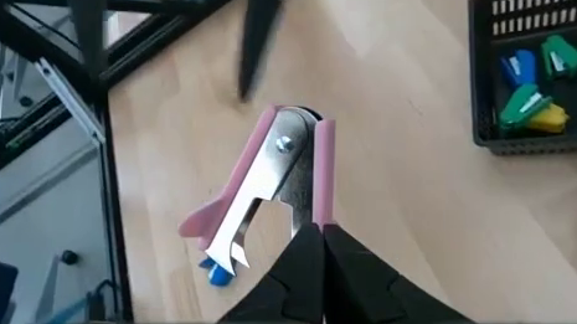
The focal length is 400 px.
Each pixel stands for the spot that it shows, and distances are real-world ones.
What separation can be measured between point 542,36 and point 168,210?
45.4cm

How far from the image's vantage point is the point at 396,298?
0.065 m

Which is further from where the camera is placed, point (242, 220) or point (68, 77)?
point (68, 77)

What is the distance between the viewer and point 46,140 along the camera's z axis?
723 millimetres

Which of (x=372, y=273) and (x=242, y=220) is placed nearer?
(x=372, y=273)

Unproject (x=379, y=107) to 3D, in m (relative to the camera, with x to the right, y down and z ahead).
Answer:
(0.097, -0.058, 0.437)

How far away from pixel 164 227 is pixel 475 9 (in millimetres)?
417

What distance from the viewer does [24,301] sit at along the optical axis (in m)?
1.758

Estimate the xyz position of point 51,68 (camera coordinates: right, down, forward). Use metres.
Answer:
(-0.361, -0.141, 0.611)

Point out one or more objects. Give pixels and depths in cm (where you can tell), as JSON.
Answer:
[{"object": "black mesh basket", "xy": [560, 70]}, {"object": "pink stapler remover", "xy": [277, 175], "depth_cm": 13.2}]

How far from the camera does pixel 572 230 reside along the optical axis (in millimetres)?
313

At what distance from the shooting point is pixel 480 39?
1.239 ft

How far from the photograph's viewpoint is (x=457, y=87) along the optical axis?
0.406 m

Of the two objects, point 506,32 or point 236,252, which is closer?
point 236,252

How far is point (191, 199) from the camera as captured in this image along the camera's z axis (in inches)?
19.78

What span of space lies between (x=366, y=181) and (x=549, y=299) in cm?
18.0

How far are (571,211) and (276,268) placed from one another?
1.091ft

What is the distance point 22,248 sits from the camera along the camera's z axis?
192.3 cm
